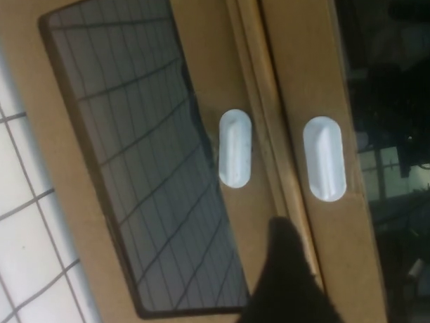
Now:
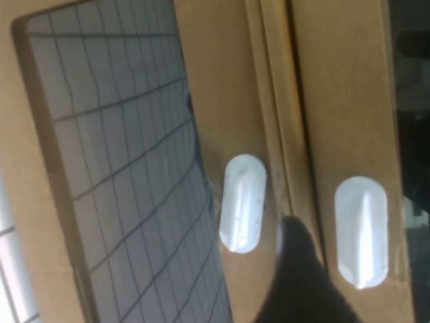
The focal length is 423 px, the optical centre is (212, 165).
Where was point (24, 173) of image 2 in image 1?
[58, 142]
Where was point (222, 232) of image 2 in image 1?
[221, 173]
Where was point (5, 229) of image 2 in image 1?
[45, 191]
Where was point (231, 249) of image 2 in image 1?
[229, 185]
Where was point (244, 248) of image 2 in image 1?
[239, 183]
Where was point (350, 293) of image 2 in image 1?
[320, 208]
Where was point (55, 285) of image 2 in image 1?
[91, 232]
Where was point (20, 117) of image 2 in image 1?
[52, 97]
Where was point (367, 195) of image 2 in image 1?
[326, 130]
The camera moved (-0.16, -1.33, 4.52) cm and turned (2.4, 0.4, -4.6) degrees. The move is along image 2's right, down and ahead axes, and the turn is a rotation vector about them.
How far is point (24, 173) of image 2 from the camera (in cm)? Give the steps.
In image 1: (58, 142)
Lens distortion: small
Corrected for the turn = (58, 142) rotated by (-2.4, -0.4, 4.6) degrees = (57, 147)
Disparity in x = 57 − 24 = 33 px
Pixels from centre = 57 − 212 = -155 px
Depth = (focal length × move right − pixels from centre × move ahead) ÷ disparity = (423 × (-0.16) − (-155) × 4.52) ÷ 33 = (-67.68 − (-700.6)) ÷ 33 = 632.92 ÷ 33 = 19.2 cm
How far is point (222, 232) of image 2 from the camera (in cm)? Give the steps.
In image 1: (221, 173)
Lens distortion: small
Corrected for the turn = (221, 173) rotated by (-2.4, -0.4, 4.6) degrees = (217, 191)
Disparity in y = 191 − 232 = -41 px
Pixels from centre = 191 − 165 = 26 px
Depth = (focal length × move down − pixels from centre × move ahead) ÷ disparity = (423 × (-1.33) − 26 × 4.52) ÷ (-41) = (-562.59 − 117.52) ÷ (-41) = -680.11 ÷ (-41) = 16.6 cm
